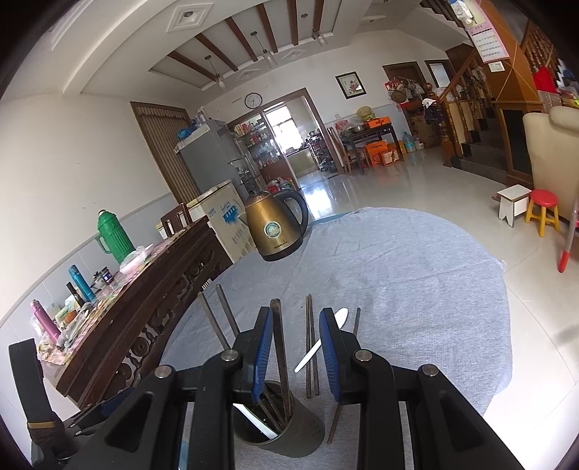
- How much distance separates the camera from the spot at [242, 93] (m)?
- Roughly 3.64 m from the viewpoint.
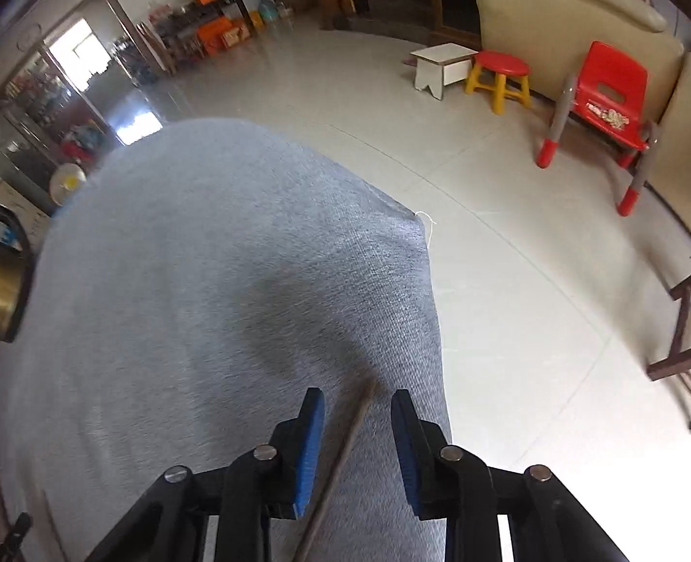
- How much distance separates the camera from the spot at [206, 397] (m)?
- Roughly 0.17 m from the viewpoint.
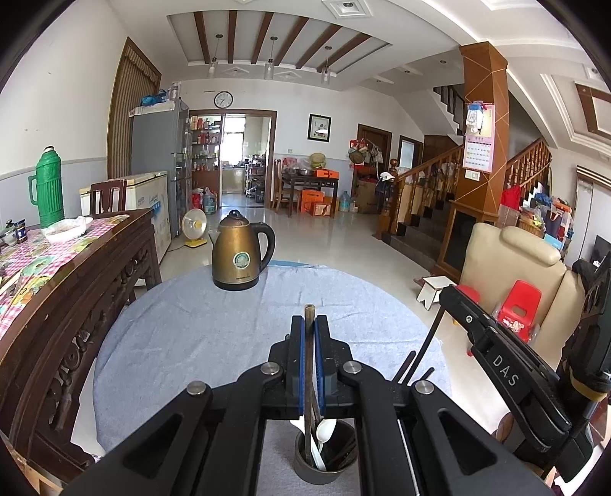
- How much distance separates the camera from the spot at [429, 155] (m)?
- Roughly 4.96 m from the viewpoint.
